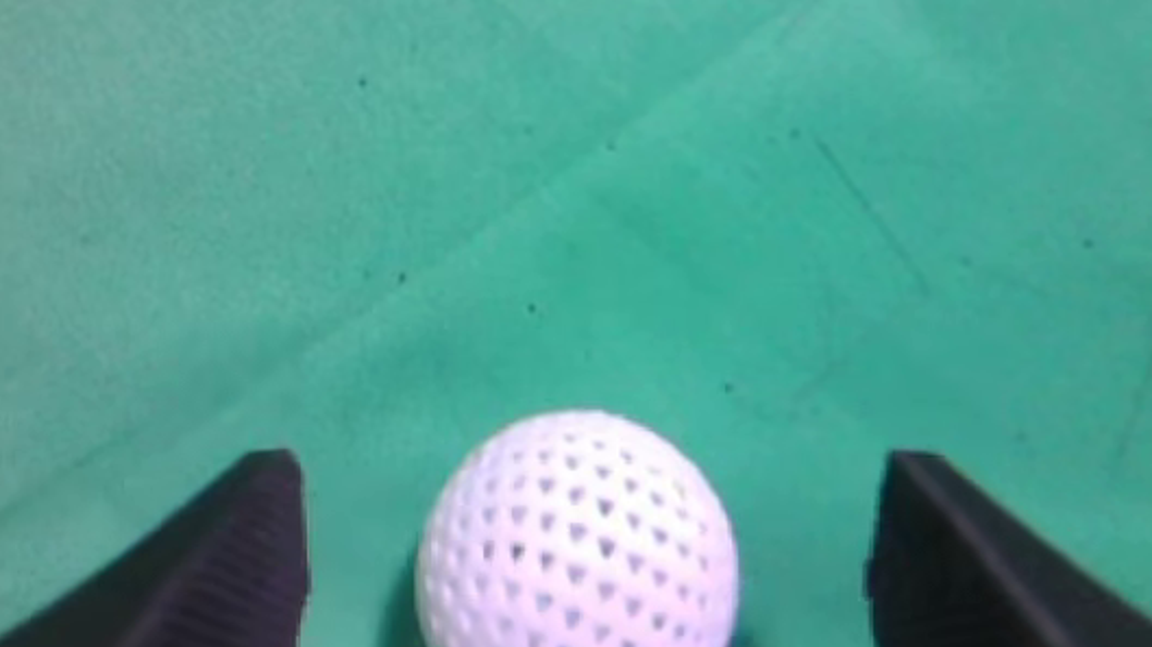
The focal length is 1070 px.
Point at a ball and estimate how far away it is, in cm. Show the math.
Location: (576, 582)
Endpoints: (417, 582), (739, 582)
Apparent span = 739 − 417 = 322 px
Actual span ≈ 3.9 cm
Depth = focal length × actual span / apparent span = 1070 × 3.9 / 322 = 13.0 cm
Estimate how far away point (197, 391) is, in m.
0.15
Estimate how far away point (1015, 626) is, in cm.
8.8
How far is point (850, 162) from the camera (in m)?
0.17
